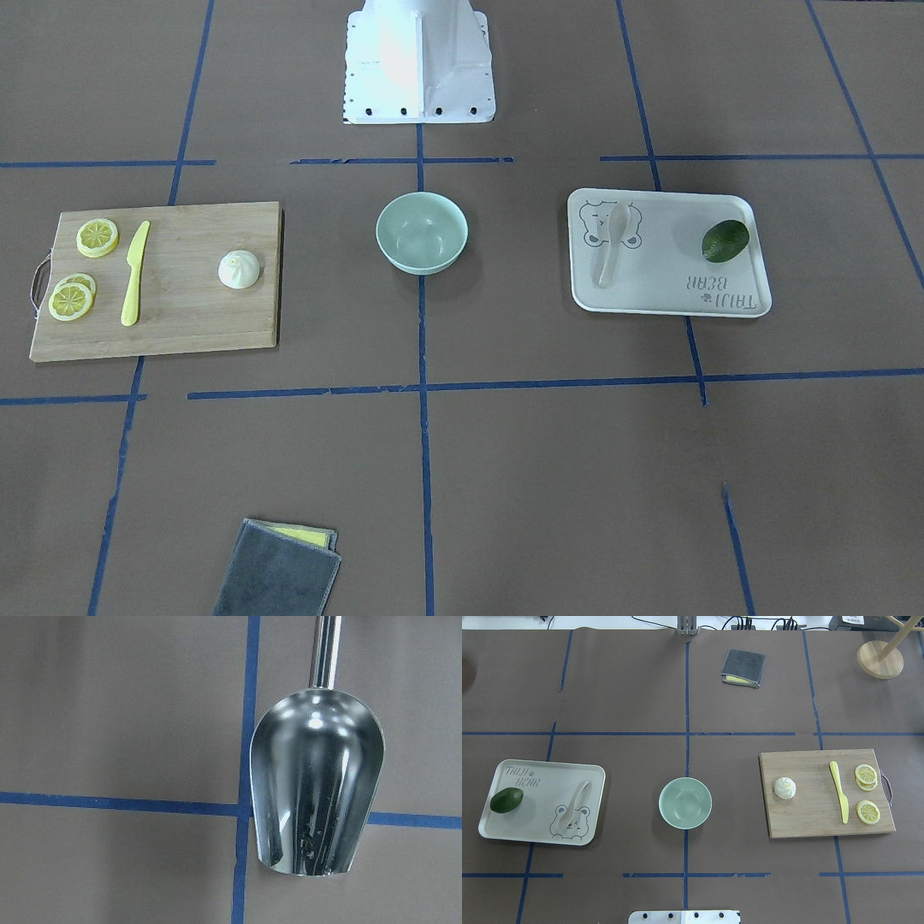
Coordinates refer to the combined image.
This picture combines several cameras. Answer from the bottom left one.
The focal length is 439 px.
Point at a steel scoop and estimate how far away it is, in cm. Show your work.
Location: (317, 779)
Edge pixels: (276, 704), (381, 730)
Apparent size = sqrt((381 - 276)^2 + (730 - 704)^2) = 108 px
Actual size ≈ 7.7 cm
Distance = focal length * actual size / apparent size = 439 * 7.7 / 108 = 31.3 cm
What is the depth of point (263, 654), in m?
0.373
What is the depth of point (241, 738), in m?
0.372
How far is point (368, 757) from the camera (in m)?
0.320
